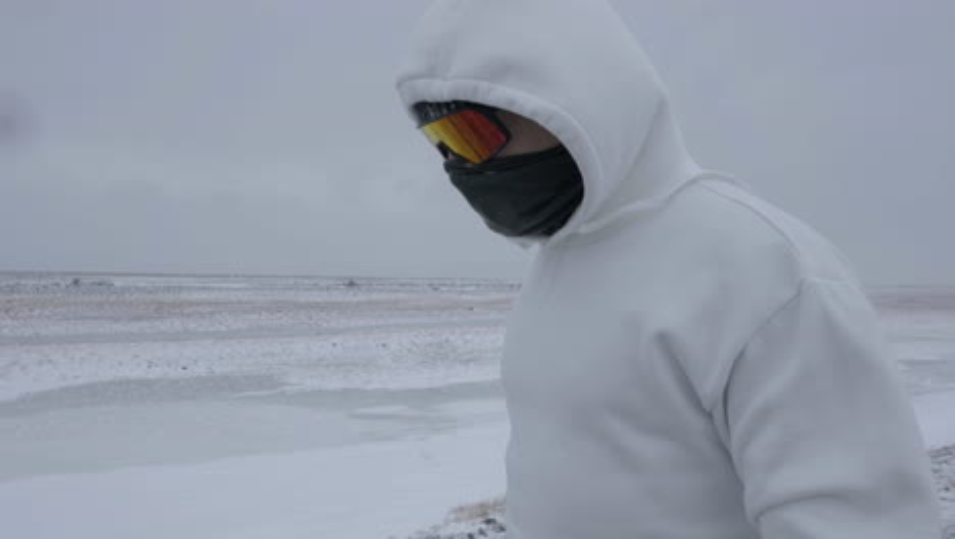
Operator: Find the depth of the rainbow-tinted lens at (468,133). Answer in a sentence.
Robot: From the viewpoint of this photo, the rainbow-tinted lens at (468,133) is 96.2 cm away.
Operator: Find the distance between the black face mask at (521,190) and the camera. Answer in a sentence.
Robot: From the lens, the black face mask at (521,190) is about 97.0 cm away.
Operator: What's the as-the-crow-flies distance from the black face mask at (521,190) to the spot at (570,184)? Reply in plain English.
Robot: Straight-line distance, the black face mask at (521,190) to the spot at (570,184): 5.4 cm.
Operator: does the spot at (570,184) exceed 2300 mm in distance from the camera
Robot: no
